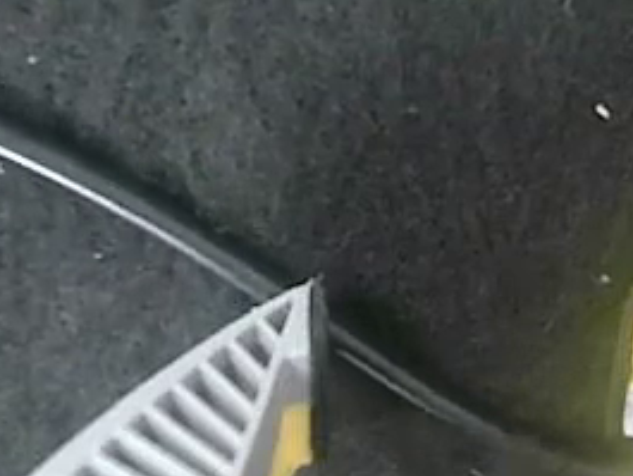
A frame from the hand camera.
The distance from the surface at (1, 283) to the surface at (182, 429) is 4 cm.
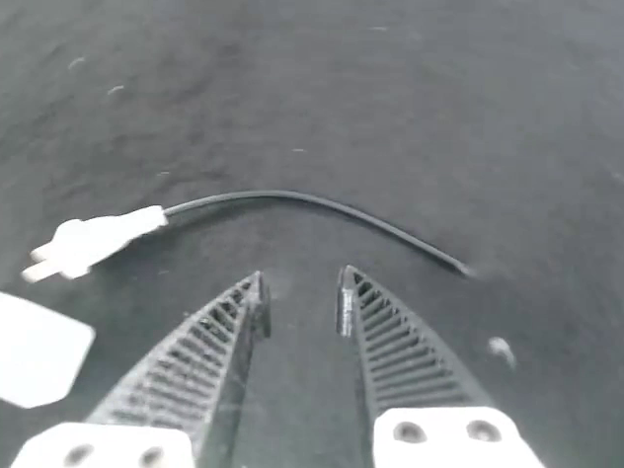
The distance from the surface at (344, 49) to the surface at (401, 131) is 5 cm.
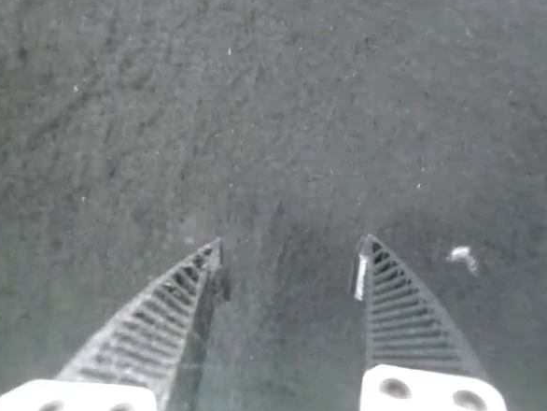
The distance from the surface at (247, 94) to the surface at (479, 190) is 9 cm.
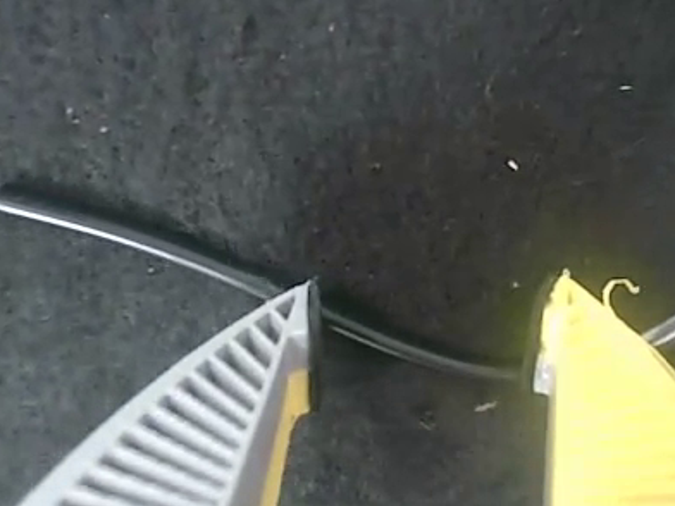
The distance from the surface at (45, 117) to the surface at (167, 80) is 2 cm.
